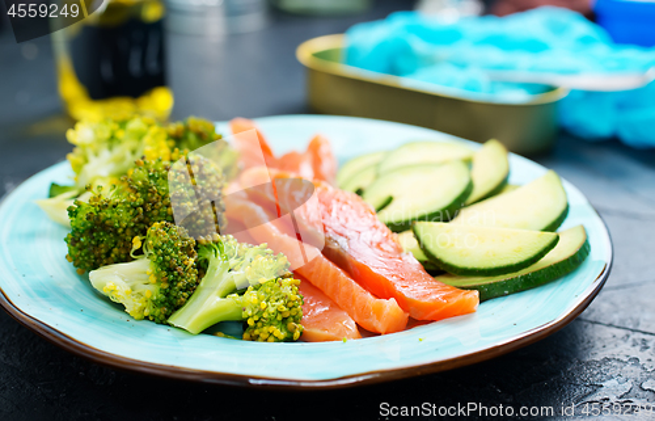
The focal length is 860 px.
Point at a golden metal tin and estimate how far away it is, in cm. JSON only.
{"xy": [422, 102], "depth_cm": 45.5}
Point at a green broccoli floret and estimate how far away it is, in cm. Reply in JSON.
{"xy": [139, 211], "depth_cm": 28.2}
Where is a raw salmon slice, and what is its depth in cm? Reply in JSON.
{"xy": [371, 251], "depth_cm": 29.0}
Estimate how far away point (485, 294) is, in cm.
27.9
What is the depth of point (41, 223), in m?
0.315
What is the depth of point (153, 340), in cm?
25.3
